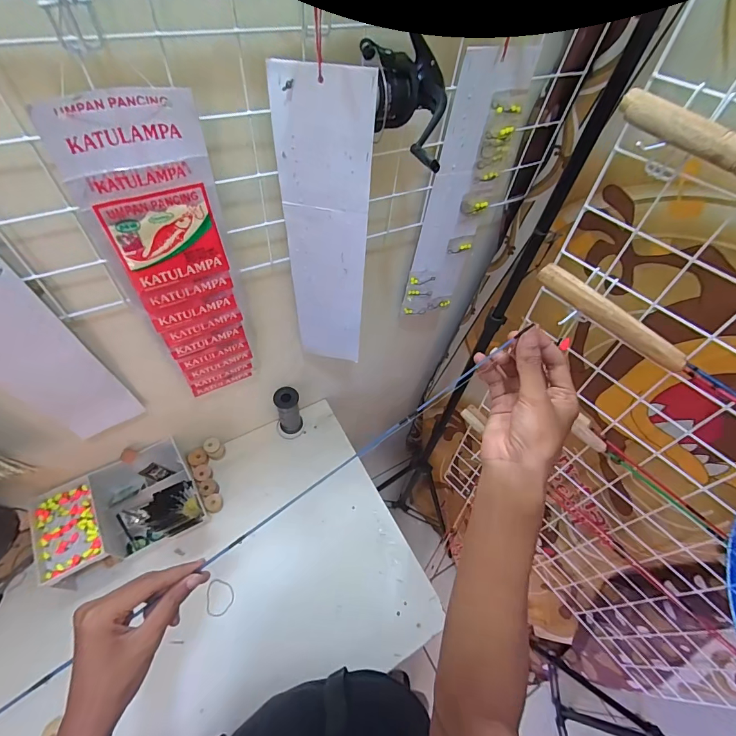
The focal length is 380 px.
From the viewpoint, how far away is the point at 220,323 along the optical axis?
50.7 cm

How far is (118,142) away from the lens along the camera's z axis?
323mm

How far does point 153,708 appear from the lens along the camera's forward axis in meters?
0.559

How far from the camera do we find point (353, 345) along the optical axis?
0.620 metres

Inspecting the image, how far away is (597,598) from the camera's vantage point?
30.72 inches

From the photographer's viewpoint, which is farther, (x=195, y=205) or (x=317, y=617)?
(x=317, y=617)

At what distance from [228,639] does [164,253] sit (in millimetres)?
599

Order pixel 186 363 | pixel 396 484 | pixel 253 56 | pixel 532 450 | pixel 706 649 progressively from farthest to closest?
pixel 396 484 > pixel 706 649 > pixel 186 363 > pixel 253 56 > pixel 532 450

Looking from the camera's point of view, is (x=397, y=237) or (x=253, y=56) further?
(x=397, y=237)

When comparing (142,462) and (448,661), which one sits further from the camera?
(142,462)

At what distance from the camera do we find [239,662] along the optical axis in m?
0.604

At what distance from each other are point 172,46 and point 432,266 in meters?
0.438

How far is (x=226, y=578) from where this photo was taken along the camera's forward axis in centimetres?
64.8

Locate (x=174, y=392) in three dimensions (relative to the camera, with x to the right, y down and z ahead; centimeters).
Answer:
(-31.1, 4.0, 61.0)

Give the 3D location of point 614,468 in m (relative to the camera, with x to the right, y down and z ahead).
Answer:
(0.413, 0.169, 0.636)

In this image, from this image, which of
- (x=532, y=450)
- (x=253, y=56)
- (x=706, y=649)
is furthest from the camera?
(x=706, y=649)

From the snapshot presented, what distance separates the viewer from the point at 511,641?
323 mm

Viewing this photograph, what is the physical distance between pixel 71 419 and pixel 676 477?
824 millimetres

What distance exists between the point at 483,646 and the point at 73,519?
0.648m

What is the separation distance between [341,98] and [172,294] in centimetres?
27.3

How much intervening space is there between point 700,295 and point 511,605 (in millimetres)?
423

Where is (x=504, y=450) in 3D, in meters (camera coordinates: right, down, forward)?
(0.118, 0.071, 0.328)

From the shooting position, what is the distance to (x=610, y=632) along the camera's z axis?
786 mm
